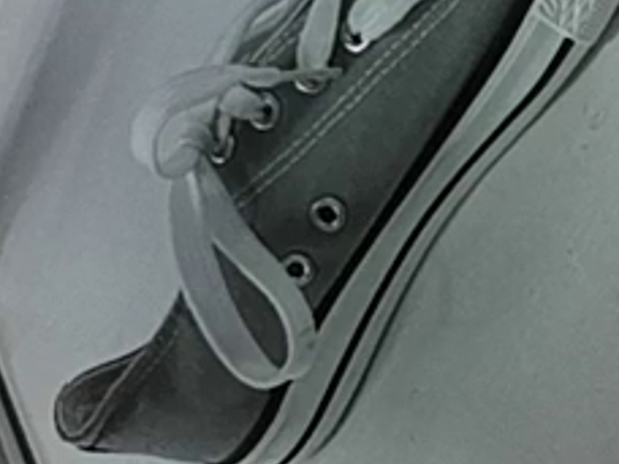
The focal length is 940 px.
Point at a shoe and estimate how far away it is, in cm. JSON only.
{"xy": [370, 85], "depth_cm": 22.6}
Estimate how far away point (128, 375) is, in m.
0.242
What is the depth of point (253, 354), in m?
0.222
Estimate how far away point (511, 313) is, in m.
0.237
